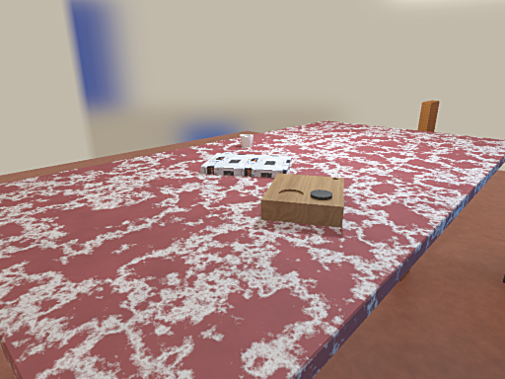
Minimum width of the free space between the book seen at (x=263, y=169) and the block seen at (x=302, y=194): 9 centimeters
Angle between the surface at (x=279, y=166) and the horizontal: 1 deg
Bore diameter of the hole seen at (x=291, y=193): 5 centimeters
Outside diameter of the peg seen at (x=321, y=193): 4 centimeters
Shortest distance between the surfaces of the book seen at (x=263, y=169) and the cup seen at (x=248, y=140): 17 centimeters
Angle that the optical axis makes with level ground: 19 deg
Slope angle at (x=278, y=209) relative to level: 90 deg
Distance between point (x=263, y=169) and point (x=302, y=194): 23 centimeters
